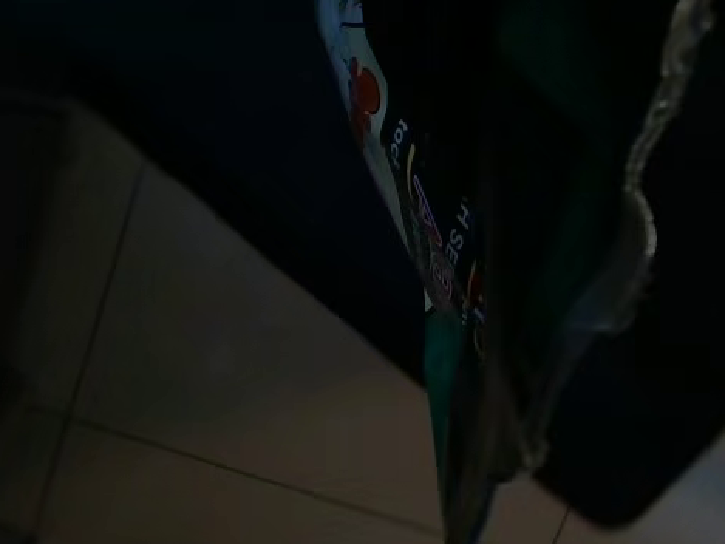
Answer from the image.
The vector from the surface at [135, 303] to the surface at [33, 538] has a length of 0.349 m.
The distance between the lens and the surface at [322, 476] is 0.772 m.
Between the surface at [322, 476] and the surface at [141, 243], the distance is 0.355 m.
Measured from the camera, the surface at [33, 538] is 0.823 m away.
